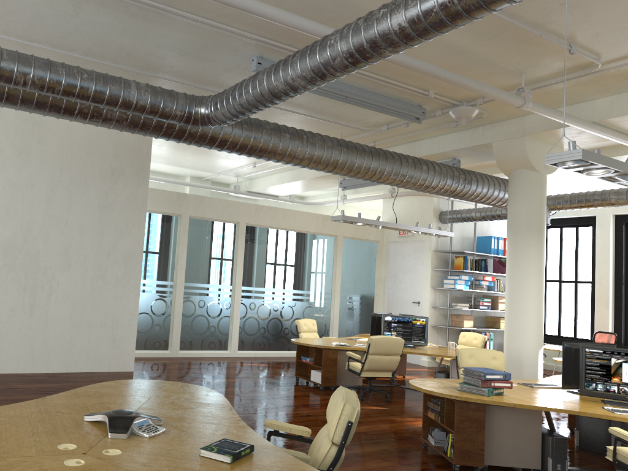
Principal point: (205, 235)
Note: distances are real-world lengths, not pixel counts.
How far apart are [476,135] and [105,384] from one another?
727 cm

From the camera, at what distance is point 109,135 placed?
9394mm

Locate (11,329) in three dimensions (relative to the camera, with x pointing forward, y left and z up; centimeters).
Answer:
(852, 304, -147)

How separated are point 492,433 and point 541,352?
3.49 metres

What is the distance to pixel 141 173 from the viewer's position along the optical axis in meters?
9.65

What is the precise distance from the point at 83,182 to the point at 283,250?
18.6 ft

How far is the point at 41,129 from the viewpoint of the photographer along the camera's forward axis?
8853mm

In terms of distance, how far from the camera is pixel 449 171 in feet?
28.4

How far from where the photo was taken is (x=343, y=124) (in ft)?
29.6

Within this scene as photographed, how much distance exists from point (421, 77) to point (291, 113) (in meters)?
2.27

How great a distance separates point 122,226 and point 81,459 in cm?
689

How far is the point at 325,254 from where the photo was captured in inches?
538

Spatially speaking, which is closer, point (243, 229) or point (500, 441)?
point (500, 441)

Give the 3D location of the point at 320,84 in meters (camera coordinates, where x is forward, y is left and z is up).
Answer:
(4.60, -0.97, 1.27)

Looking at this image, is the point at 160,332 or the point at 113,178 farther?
the point at 160,332

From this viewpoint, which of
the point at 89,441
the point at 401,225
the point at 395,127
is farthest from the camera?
the point at 401,225

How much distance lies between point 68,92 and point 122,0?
1.07 meters

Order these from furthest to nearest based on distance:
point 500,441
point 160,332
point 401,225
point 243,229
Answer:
point 243,229
point 160,332
point 401,225
point 500,441

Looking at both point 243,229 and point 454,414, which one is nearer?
point 454,414

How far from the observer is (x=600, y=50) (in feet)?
19.2

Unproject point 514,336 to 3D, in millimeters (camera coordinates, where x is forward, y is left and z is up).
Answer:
(8165, -4647, -1515)

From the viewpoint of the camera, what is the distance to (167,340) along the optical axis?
11.5m

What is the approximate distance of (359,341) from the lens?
1002 cm
